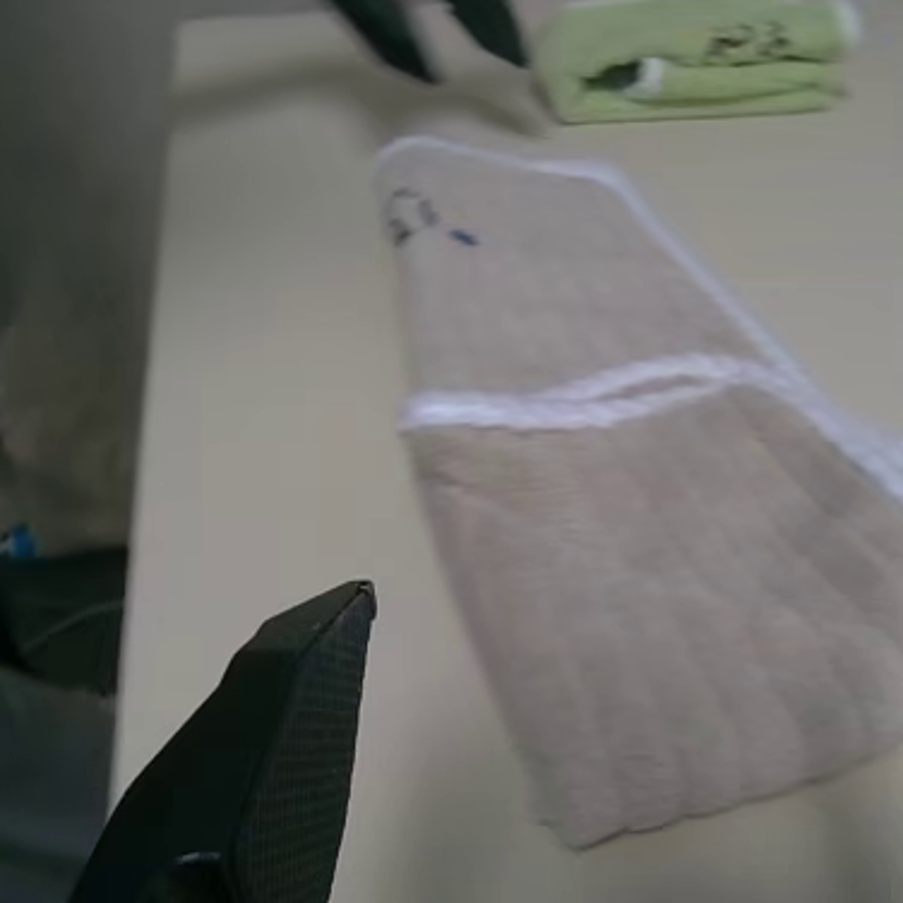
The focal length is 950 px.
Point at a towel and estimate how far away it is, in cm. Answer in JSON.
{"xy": [743, 51], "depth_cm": 48.8}
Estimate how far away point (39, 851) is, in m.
0.365
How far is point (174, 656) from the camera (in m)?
0.244
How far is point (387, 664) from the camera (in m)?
0.234
